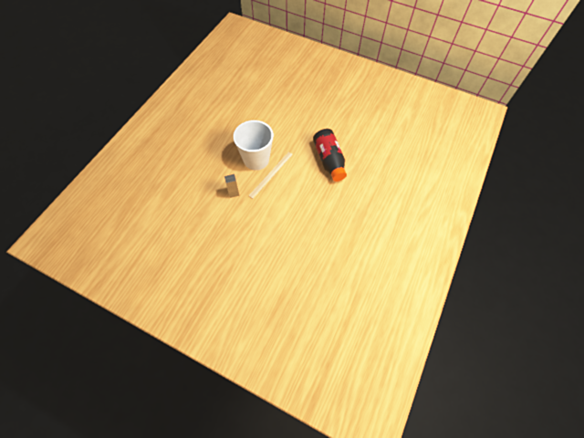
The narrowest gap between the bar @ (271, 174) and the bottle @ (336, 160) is 53 mm.
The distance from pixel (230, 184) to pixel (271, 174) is 105 mm.
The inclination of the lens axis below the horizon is 62 deg.
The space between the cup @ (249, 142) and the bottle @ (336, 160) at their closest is 97 mm.
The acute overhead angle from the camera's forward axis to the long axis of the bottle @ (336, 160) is 17 deg.
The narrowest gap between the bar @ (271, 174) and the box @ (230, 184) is 19 mm.
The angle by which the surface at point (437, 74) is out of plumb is 0 deg.
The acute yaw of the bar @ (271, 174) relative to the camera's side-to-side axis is 54 deg.
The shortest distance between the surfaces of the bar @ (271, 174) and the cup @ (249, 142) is 17 mm.
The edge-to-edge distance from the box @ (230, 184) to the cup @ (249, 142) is 47 mm.
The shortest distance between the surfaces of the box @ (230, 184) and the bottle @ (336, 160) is 185 mm.
